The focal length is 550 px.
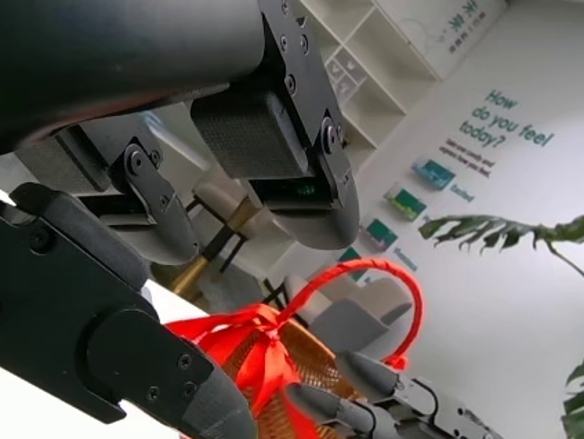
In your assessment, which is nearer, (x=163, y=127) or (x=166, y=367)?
(x=166, y=367)

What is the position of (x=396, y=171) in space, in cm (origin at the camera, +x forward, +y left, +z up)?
(403.3, -75.6, 34.6)

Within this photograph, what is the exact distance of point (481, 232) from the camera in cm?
210.3

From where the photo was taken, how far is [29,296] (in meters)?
0.085

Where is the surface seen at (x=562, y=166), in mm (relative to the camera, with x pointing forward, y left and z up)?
(3140, -1505, 297)

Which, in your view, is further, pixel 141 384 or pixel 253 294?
pixel 253 294

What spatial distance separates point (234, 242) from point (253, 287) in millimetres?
511

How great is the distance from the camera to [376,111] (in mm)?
4385

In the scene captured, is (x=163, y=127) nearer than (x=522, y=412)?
No

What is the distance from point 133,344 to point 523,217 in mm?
3328

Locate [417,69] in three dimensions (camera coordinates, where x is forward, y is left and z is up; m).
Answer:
(4.237, -0.952, 1.143)

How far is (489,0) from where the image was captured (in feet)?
13.238

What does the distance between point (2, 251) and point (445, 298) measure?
3315 millimetres

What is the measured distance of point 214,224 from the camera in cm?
400.8

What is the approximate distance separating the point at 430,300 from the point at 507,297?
0.458 metres

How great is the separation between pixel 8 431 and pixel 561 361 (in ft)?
9.180

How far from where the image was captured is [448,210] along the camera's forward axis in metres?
3.539

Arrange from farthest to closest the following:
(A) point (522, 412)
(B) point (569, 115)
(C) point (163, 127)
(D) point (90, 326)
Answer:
(C) point (163, 127), (B) point (569, 115), (A) point (522, 412), (D) point (90, 326)

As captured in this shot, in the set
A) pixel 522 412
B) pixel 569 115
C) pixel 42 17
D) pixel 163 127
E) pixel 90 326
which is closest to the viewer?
pixel 42 17

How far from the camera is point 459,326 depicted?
3.093 meters

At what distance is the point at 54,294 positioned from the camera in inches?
3.47

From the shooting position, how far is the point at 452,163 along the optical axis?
370.0 cm

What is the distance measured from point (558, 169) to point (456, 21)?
146.9 centimetres
